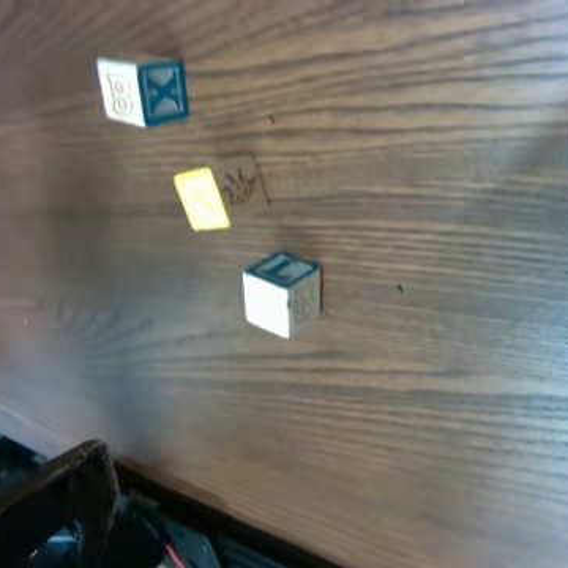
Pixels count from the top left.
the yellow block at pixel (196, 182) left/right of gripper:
left
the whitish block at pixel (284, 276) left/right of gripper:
left
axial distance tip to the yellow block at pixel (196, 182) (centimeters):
17.9
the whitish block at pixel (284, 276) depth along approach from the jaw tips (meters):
0.168
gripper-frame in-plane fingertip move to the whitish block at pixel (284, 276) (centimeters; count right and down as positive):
(-3.9, 3.6)
